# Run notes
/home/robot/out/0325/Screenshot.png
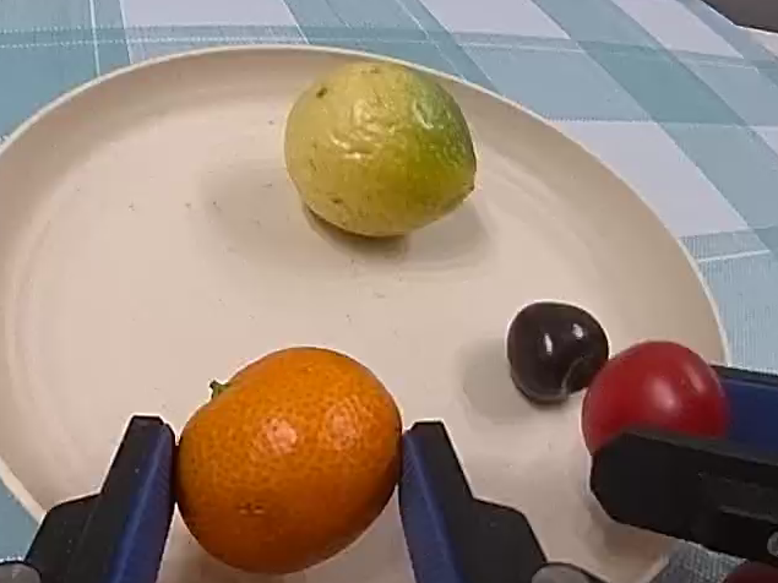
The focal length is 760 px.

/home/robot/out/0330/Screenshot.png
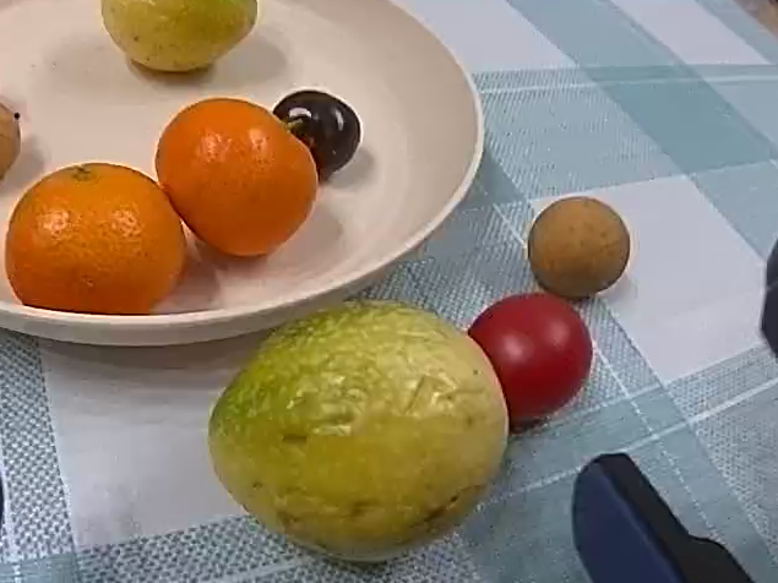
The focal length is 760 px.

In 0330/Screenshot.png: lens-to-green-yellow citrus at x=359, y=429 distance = 11.4 cm
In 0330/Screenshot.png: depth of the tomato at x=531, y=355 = 15.4 cm
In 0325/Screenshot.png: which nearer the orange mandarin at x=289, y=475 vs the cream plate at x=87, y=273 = the orange mandarin
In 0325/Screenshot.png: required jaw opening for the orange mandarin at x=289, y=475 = 4.0 cm
